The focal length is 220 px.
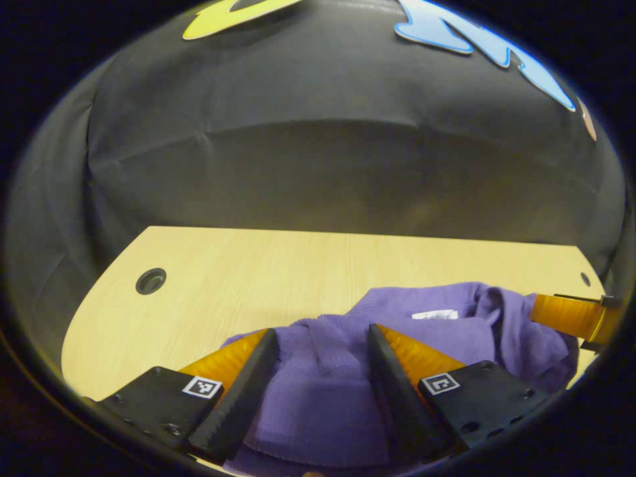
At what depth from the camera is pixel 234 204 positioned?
0.366 metres

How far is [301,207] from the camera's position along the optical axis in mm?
354

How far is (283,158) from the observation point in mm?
304

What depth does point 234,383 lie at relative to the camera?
6.8 cm

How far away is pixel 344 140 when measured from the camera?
10.73 inches

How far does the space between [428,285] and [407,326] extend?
4.49 inches

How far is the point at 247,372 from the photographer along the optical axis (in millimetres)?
81

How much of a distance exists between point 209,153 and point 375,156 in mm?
279

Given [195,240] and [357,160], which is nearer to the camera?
[357,160]

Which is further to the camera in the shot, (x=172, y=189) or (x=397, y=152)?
(x=172, y=189)

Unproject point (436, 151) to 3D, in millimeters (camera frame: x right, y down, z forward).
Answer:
(175, -148, 255)

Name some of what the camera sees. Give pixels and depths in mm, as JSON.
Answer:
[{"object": "pale wood-grain worktop", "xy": [267, 278], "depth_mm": 273}, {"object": "creased black cloth wall", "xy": [320, 165], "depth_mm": 304}]

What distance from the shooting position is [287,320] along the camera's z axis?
0.217 metres

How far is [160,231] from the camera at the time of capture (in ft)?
1.236

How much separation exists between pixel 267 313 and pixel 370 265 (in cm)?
16.1

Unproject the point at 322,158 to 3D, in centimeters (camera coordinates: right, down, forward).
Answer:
(0.6, -13.7, 29.6)

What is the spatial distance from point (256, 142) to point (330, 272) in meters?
0.253
